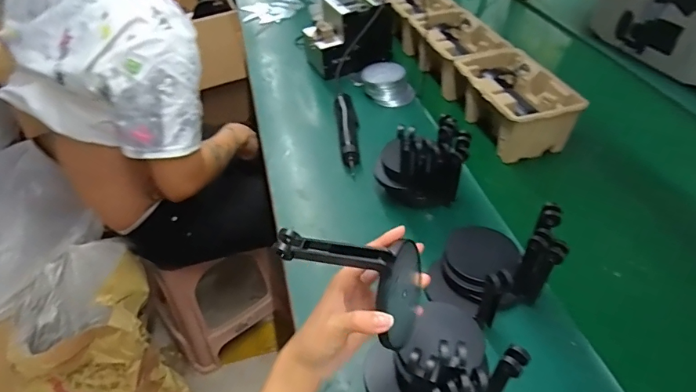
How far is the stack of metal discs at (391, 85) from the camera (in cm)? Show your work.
Edges: (364, 90), (414, 90)
True size parallel to the image plane ≈ 11.0 cm
Size in the image = 414 − 364 = 50 px
Focal length ≈ 440 px
Distance from the camera = focal length × true size ÷ size in the image = 440 × 11.0 ÷ 50 = 96.8 cm
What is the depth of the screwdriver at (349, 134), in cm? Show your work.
Edges: (343, 92), (353, 175)
True size parallel to the image plane ≈ 16.3 cm
Size in the image = √((353 − 343)² + (175 − 92)²) = 84 px
Distance from the camera = focal length × true size ÷ size in the image = 440 × 16.3 ÷ 84 = 85.4 cm
